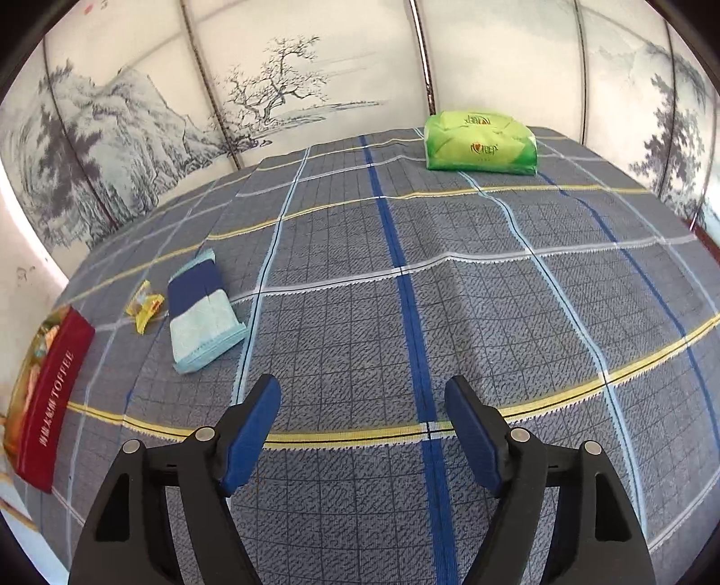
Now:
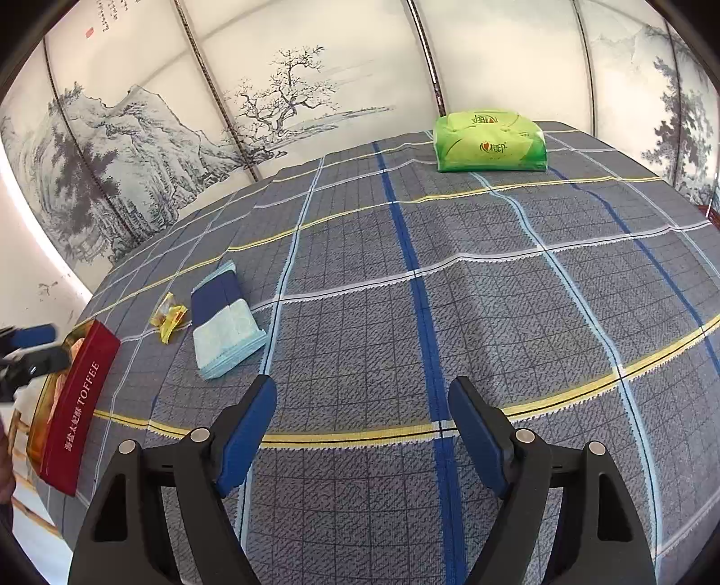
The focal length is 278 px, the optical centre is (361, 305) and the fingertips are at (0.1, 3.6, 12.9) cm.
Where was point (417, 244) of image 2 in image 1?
[404, 240]
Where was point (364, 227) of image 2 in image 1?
[349, 220]
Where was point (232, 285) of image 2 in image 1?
[211, 275]
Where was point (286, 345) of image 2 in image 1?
[266, 340]
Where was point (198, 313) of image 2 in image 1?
[175, 303]
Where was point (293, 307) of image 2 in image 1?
[274, 300]
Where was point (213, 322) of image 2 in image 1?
[191, 313]
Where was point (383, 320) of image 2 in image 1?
[368, 317]
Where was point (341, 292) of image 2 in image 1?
[325, 286]
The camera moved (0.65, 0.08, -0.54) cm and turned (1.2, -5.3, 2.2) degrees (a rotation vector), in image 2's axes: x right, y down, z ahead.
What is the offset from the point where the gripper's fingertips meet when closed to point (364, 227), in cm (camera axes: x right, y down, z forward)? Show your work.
Match in image 1: (349, 220)
Lens distortion: small
Corrected for the turn = (349, 220) rotated by (-1.2, 5.3, -2.2) degrees = (372, 226)
Shift in x = 372 − 364 = 8 px, too small to triangulate
Estimated depth ≈ 25.3 cm
Right of the camera ≈ 0.3 cm
Down from the camera ≈ -7.3 cm
From the fingertips = (right, down, depth) − fingertips = (0.3, -7.3, 25.3) − (0.1, 3.6, 12.9) = (0.2, -10.9, 12.4) cm
Would the fingertips close on that exact spot? no
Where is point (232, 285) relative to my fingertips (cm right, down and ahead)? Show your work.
Match in image 1: (211, 275)
Lens distortion: too large to triangulate
Estimated depth ≈ 22.7 cm
Right of the camera ≈ -11.4 cm
Down from the camera ≈ -1.7 cm
From the fingertips = (right, down, depth) − fingertips = (-11.4, -1.7, 22.7) − (0.1, 3.6, 12.9) = (-11.5, -5.3, 9.8) cm
Would the fingertips close on that exact spot? no
